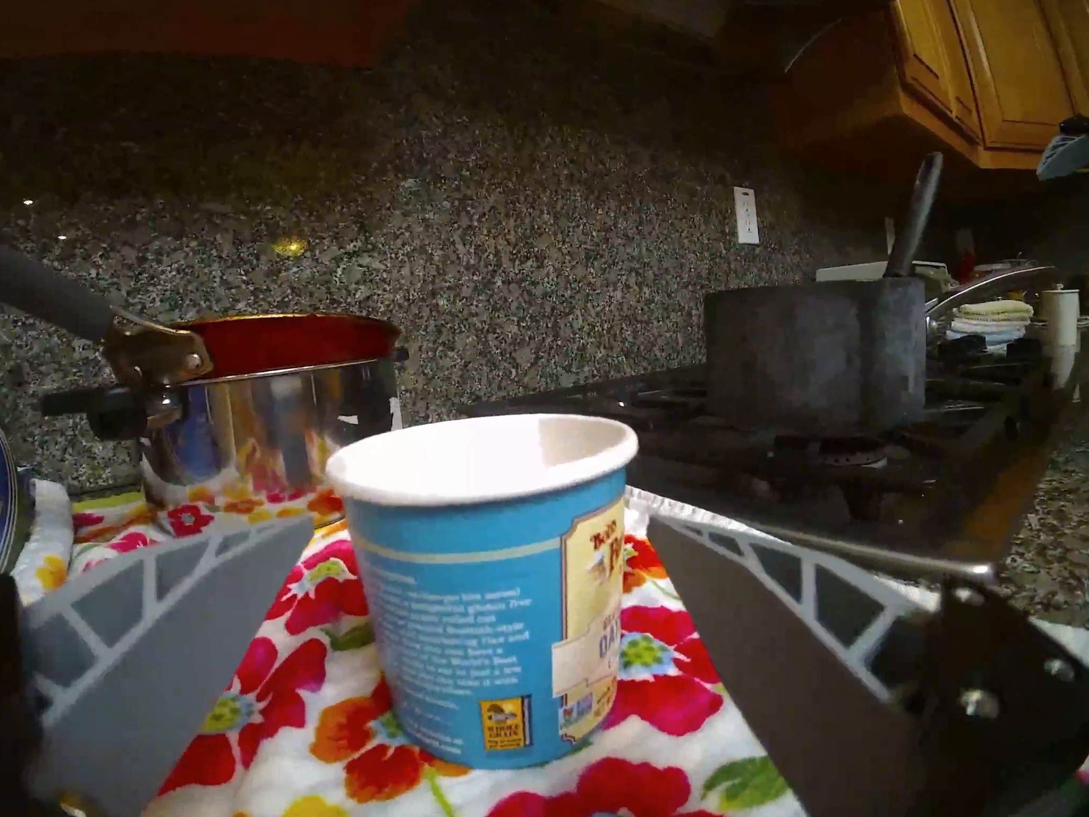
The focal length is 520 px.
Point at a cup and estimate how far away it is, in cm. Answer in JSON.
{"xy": [486, 522], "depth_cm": 11.0}
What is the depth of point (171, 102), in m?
0.496
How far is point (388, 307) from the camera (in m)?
0.630
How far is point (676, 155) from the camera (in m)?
0.879
